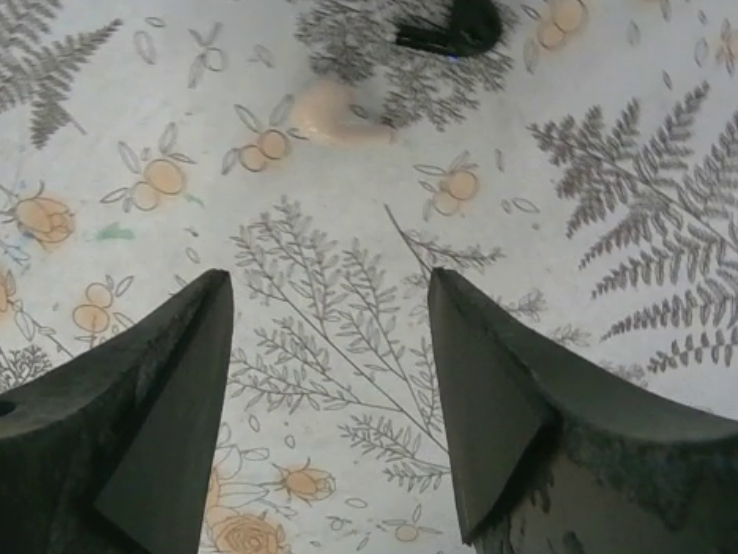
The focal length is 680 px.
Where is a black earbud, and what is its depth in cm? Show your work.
Pixel: (467, 38)
Edges: (421, 50), (497, 11)
Apparent span = sqrt((497 - 421)^2 + (50 - 11)^2) = 85 px
Physical span: about 2.4 cm
Depth = focal length * physical span / apparent span = 680 * 2.4 / 85 = 19.2 cm
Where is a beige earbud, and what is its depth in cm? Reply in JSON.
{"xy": [324, 120], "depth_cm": 21.1}
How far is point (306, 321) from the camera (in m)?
0.238
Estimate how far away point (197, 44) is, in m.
0.203
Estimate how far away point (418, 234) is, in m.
0.225
